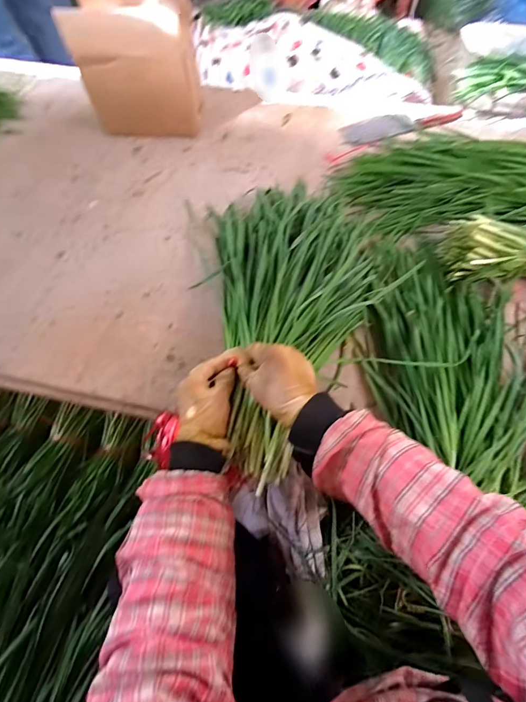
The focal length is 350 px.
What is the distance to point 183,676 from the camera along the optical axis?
0.886ft

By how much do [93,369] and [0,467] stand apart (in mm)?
342

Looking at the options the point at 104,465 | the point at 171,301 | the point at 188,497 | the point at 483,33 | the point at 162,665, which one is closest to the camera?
the point at 162,665

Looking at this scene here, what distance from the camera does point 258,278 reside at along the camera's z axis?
530 mm

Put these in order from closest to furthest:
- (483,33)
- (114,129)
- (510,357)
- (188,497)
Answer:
(188,497) → (510,357) → (114,129) → (483,33)

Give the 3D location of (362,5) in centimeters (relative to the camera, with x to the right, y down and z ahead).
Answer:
(44.5, -153.3, 156.6)

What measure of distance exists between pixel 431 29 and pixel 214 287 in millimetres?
2228

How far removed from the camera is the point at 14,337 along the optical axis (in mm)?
573

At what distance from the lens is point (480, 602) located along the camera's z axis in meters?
0.24

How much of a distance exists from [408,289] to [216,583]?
0.50 m

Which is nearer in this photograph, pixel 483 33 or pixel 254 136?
pixel 254 136

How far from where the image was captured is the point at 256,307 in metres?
0.50

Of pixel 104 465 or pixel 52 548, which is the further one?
pixel 104 465

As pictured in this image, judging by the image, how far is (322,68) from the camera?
1.24 meters

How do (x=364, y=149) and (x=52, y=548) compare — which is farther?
(x=364, y=149)

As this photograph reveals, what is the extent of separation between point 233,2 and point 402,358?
1634 millimetres

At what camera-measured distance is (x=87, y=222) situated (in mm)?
706

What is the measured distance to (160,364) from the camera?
54.1 cm

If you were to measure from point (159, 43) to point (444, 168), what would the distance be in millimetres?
586

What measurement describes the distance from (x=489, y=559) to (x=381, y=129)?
0.89 metres

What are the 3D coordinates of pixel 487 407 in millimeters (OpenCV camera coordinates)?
(289, 73, 440)

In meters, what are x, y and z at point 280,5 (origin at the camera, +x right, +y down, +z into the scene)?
(0.088, -1.751, 1.795)

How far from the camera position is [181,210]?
2.350 feet
